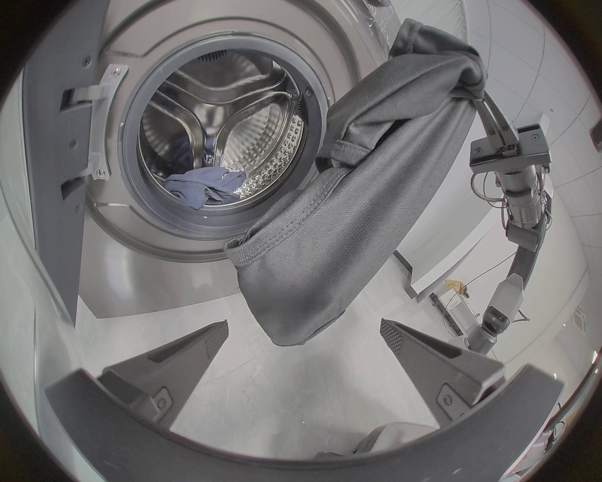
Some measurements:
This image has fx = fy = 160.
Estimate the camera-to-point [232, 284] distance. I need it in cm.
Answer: Roughly 46.8 cm.
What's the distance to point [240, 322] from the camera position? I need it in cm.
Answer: I'd say 49.3 cm.
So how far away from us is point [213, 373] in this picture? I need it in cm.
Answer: 33.0 cm.
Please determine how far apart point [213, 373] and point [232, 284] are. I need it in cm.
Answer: ~26.5 cm
